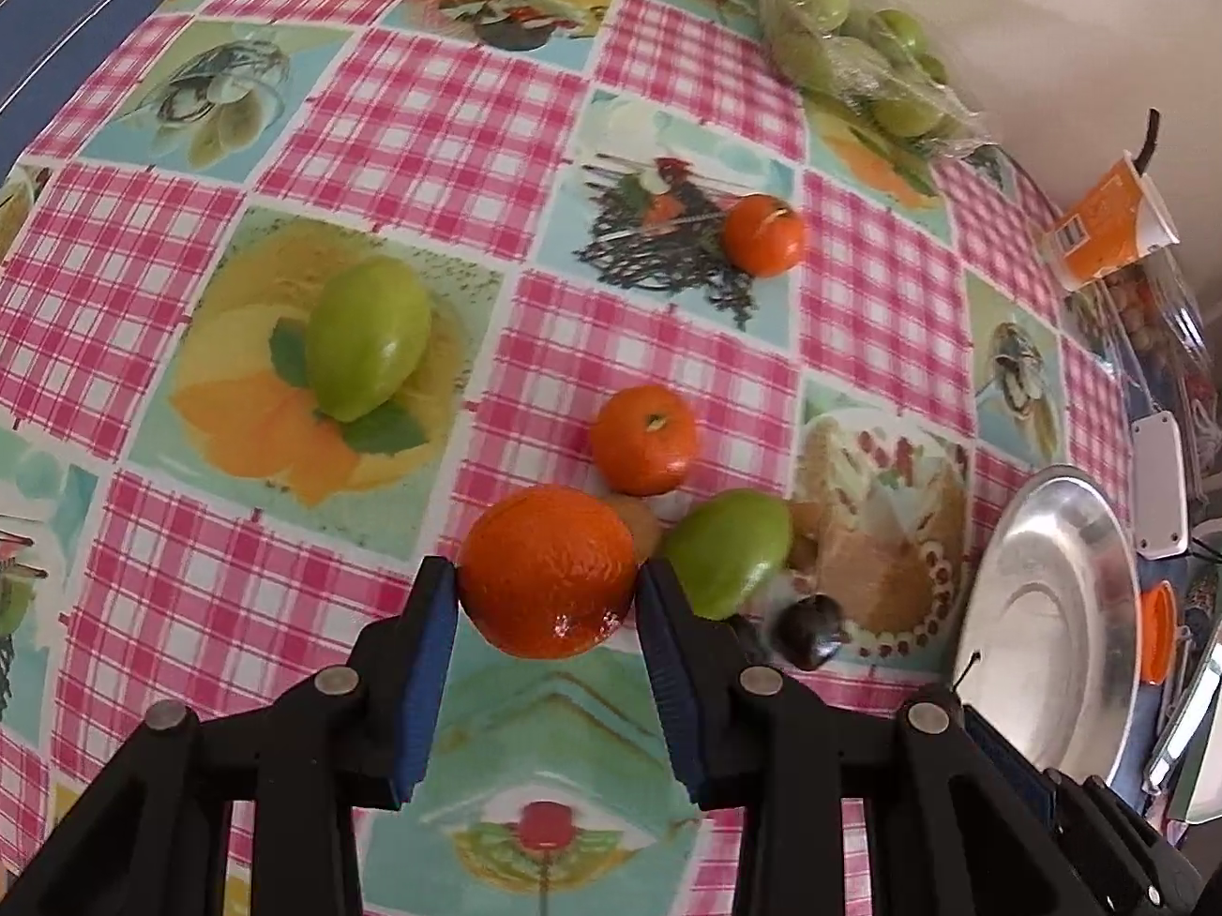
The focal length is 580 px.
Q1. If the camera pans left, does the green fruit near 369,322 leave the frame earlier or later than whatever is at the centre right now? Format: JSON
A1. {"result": "later"}

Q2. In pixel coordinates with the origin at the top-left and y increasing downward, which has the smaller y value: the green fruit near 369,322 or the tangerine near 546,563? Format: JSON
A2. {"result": "the green fruit"}

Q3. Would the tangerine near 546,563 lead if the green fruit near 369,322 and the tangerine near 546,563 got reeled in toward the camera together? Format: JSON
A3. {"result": "yes"}

